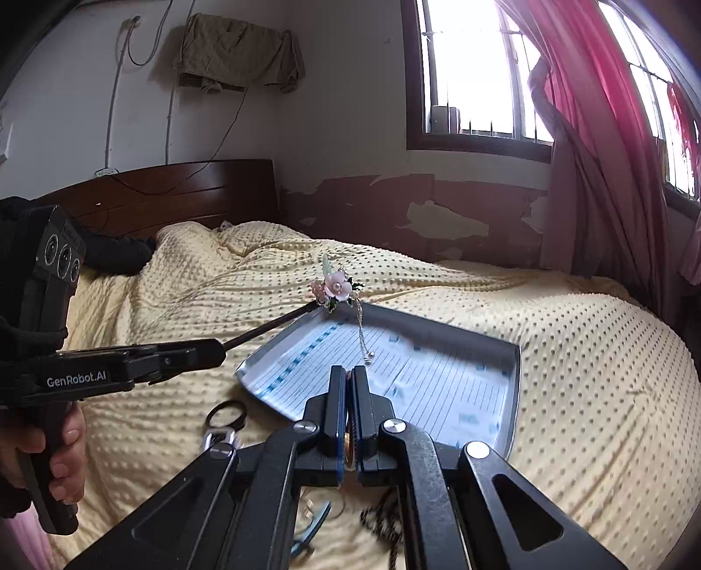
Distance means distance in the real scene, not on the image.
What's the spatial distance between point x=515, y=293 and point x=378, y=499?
roughly 69.3 cm

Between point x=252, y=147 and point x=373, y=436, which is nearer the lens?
point x=373, y=436

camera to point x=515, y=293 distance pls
roughly 68.0 cm

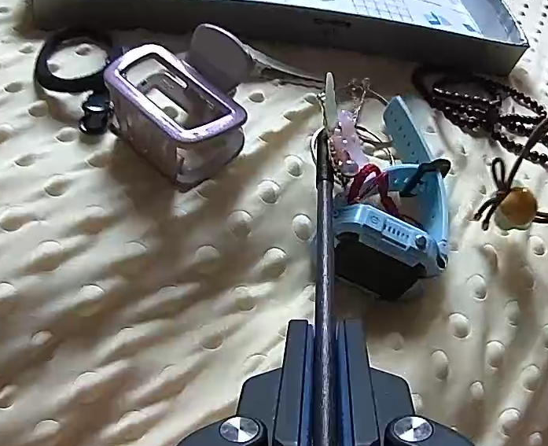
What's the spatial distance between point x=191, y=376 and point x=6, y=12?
roughly 23.9 cm

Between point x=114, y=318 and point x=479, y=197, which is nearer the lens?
point x=114, y=318

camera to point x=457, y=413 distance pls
roughly 16.9 cm

